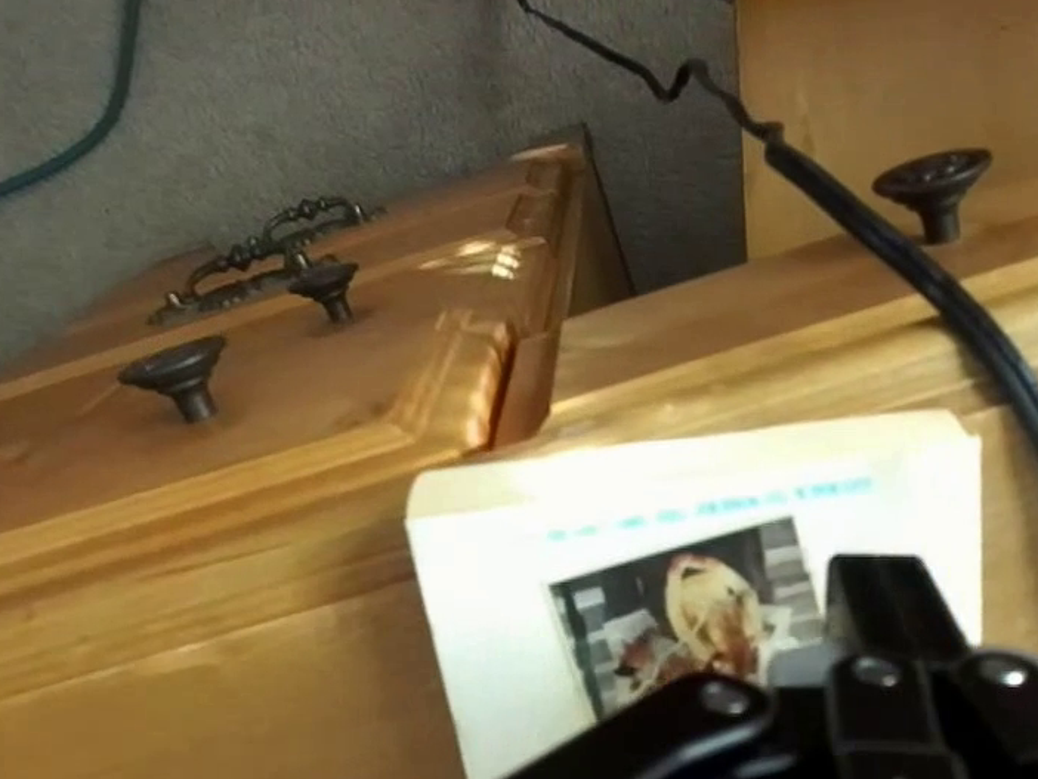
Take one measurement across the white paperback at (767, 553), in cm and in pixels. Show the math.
True size: about 10.6 cm
Endpoints: (433, 636), (980, 501)
Size in pixels = sqrt((980 - 433)^2 + (636 - 501)^2) = 563 px
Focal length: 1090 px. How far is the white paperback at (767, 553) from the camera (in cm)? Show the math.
Distance from the camera = focal length * true size / size in pixels = 1090 * 10.6 / 563 = 20.5 cm
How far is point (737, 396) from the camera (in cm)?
22.2
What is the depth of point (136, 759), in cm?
23.8
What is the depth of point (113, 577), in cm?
23.3
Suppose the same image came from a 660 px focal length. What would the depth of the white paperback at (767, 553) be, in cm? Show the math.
Distance from the camera = focal length * true size / size in pixels = 660 * 10.6 / 563 = 12.4 cm
